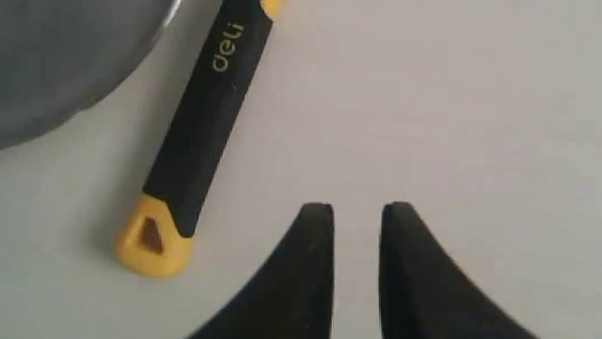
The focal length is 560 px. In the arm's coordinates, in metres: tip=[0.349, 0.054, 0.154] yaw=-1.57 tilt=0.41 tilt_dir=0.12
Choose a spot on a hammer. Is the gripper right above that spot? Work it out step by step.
Hammer: pixel (155, 242)
Spot straight below the gripper: (365, 163)
Gap right in the picture ≈ -0.104 m
Gap up in the picture ≈ -0.039 m
Picture right, in the arm's axes = (cos(yaw), sin(yaw)) = (cos(-1.57), sin(-1.57)) = (0.001, -1.000)
Picture up, in the arm's axes = (-sin(yaw), cos(yaw)) = (1.000, 0.001)
Move = gap right × picture right + gap up × picture up = -0.104 × (0.001, -1.000) + (-0.039) × (1.000, 0.001) = (-0.039, 0.104) m
Goal = tip + move = (0.349, 0.054) + (-0.039, 0.104) = (0.310, 0.158) m
Length of the move = √((-0.039)² + 0.104²) = 0.111 m
Lined up (within 0.02 m)? 0.111 ≥ 0.02, so no
